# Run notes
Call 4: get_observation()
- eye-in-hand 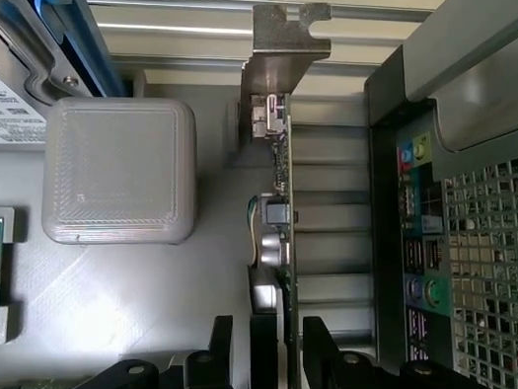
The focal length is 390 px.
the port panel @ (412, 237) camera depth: 20.1 centimetres
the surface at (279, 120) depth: 13.4 centimetres
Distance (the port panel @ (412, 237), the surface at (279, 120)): 10.9 centimetres
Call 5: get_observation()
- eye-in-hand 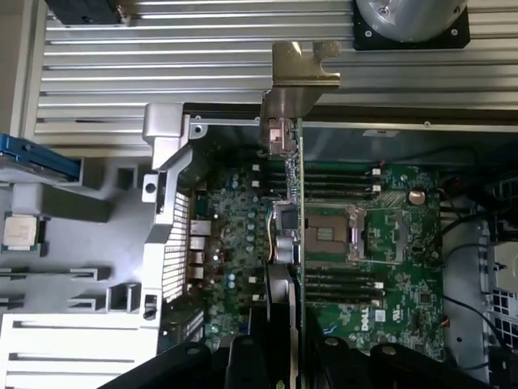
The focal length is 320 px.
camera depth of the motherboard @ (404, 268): 38.4 centimetres
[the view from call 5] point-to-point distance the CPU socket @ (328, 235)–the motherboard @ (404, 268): 9.9 centimetres
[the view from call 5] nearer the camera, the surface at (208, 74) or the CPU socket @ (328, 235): The CPU socket @ (328, 235)
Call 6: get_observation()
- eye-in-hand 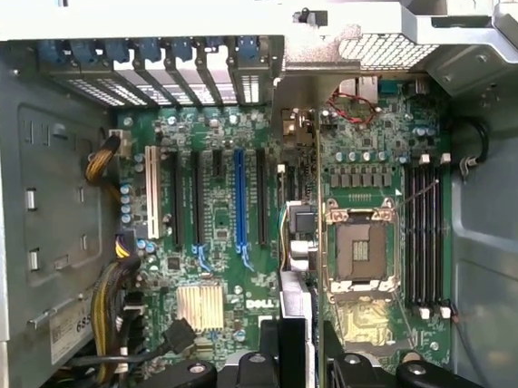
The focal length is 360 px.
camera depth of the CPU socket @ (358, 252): 34.6 centimetres
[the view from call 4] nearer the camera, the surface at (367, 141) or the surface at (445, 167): The surface at (445, 167)
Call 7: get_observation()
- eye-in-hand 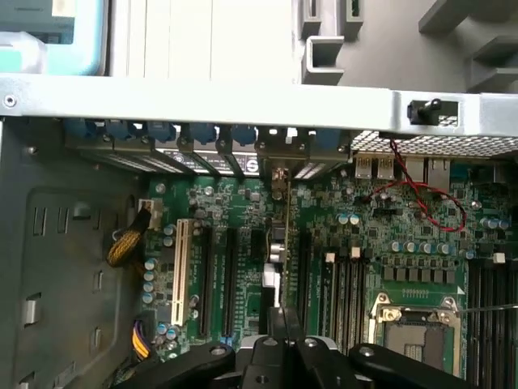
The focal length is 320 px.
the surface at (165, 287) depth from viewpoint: 27.1 centimetres
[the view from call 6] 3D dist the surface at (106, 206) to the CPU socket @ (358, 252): 24.1 centimetres
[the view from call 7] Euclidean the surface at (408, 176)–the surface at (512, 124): 11.6 centimetres
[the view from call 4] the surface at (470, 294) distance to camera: 16.1 centimetres
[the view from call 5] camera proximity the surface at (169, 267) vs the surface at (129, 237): The surface at (169, 267)
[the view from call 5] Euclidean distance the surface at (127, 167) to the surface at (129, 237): 9.3 centimetres
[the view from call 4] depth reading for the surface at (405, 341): 20.7 centimetres
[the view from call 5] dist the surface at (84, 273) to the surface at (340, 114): 34.8 centimetres
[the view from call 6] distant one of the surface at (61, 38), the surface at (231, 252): The surface at (231, 252)
